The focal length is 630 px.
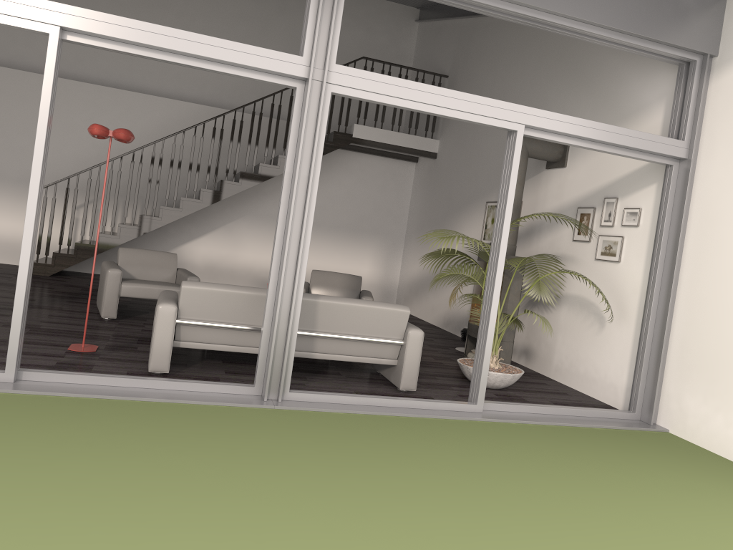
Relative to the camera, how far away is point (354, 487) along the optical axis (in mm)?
3100

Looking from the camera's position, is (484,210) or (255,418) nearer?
(255,418)

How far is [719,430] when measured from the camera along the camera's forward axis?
15.4 ft

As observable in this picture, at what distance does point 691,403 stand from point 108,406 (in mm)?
4247

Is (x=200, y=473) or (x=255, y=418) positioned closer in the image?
(x=200, y=473)

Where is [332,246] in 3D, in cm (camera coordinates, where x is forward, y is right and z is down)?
(1134, -61, -7)

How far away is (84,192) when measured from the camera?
10147 millimetres

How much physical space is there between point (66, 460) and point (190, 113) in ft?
27.5

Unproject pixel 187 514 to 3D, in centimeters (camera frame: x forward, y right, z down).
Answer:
(258, -73, 107)

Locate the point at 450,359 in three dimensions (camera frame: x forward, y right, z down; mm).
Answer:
(7070, 937, 1211)

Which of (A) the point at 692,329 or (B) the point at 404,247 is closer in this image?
(A) the point at 692,329

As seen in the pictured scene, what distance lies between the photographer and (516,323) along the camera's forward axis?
20.6ft

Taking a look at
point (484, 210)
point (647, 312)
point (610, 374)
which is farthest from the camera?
point (484, 210)

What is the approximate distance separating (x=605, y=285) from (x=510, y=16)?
276 cm

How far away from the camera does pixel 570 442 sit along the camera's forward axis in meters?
4.41

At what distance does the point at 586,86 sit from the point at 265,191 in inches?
230

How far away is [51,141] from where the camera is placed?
997 cm

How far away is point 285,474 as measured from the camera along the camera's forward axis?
314cm

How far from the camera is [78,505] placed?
2.53 m

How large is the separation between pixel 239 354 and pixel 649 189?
13.1 ft

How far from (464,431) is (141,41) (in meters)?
3.31

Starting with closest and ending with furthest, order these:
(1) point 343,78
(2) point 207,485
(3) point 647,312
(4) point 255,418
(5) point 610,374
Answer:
(2) point 207,485 → (4) point 255,418 → (1) point 343,78 → (3) point 647,312 → (5) point 610,374

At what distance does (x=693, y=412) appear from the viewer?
194 inches
